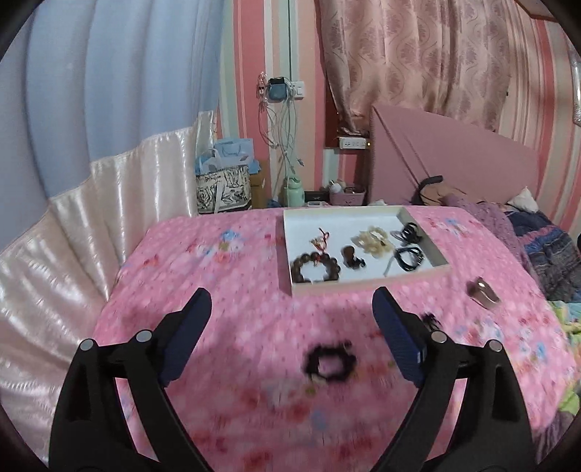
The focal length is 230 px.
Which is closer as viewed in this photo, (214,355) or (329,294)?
(214,355)

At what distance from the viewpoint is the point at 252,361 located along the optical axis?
27.7 cm

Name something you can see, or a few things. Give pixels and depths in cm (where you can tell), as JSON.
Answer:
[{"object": "red cord charm", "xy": [320, 241]}, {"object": "pink bedspread", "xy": [232, 261], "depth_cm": 44.1}, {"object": "dark bead ring", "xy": [329, 362]}]

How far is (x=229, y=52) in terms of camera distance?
79.5cm

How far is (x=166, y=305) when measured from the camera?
336 millimetres

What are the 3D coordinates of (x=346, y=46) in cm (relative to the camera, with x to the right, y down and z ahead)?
(26.0, -87.3, 74.7)

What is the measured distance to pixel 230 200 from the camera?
795 millimetres

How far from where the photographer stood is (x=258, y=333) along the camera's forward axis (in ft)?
1.038

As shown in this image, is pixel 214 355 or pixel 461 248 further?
pixel 461 248

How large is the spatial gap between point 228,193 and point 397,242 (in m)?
0.587

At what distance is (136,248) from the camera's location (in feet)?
1.515

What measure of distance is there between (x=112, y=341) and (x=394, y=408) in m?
0.436

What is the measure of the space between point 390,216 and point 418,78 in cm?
92.6

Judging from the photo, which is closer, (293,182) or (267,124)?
(267,124)

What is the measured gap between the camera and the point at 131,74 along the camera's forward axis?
0.294 metres

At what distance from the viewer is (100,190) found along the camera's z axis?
1.138 feet

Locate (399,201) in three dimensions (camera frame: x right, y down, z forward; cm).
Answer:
(61.0, -18.9, 114.6)

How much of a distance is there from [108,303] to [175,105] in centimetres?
51.9
